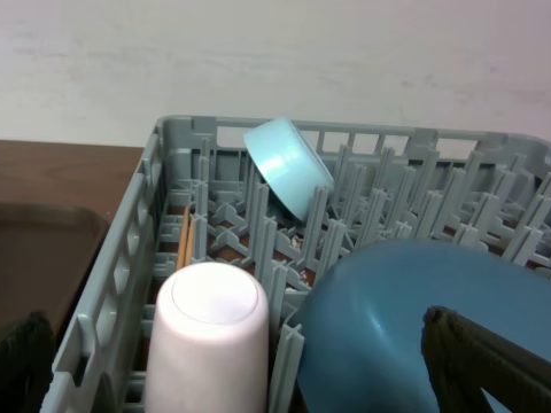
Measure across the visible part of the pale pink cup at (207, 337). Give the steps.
Actual size ≈ 5.7 cm
Endpoints: (152, 337), (268, 337)
Size in the image = 268 - 152 = 116 px
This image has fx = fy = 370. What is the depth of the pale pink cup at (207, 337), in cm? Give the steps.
Depth = focal length · actual size / size in the image = 370 · 5.7 / 116 = 18.2 cm
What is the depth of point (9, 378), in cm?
7.7
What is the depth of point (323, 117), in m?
0.59
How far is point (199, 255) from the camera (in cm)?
35.3
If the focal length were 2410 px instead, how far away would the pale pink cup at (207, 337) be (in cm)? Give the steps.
Depth = focal length · actual size / size in the image = 2410 · 5.7 / 116 = 118.4 cm
